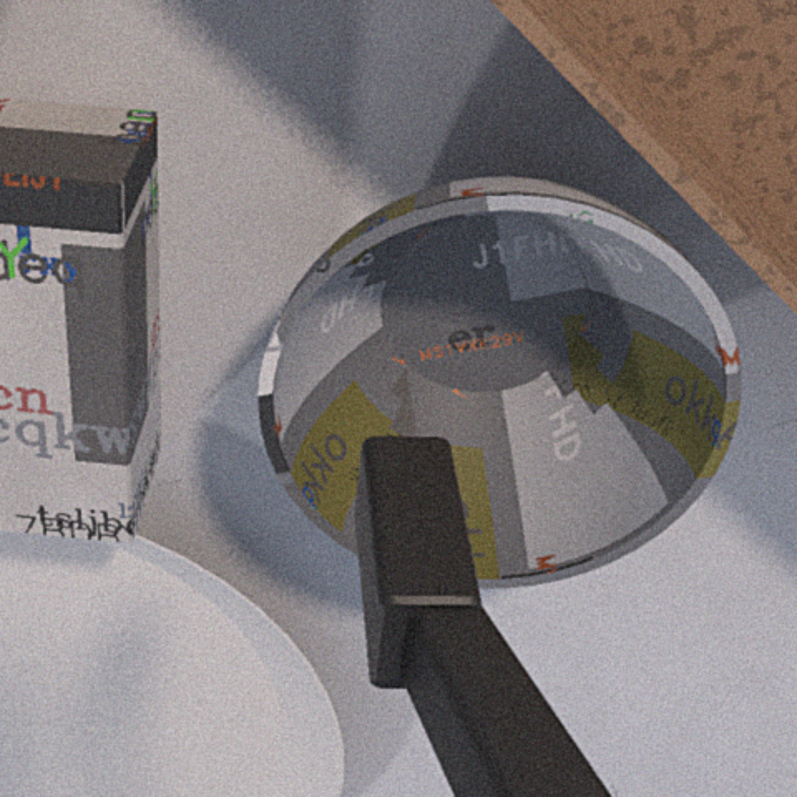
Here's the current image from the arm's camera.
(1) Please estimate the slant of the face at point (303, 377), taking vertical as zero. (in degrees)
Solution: 24 degrees.
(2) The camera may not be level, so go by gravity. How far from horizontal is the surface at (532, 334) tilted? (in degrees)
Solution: 0 degrees.
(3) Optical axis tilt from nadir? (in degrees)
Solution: 34 degrees.
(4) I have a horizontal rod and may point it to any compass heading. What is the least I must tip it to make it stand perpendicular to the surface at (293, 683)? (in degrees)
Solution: 54 degrees.
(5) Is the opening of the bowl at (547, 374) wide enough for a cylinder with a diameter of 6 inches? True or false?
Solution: False.
